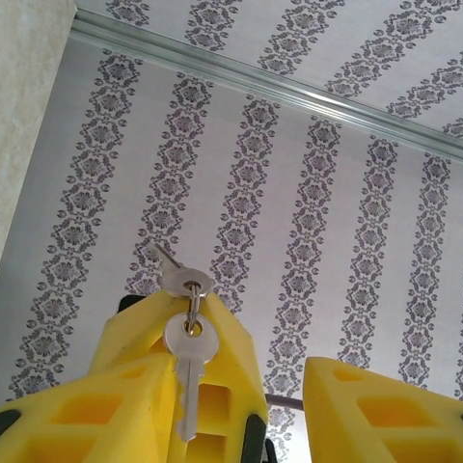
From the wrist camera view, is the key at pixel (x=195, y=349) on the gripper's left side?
Yes.

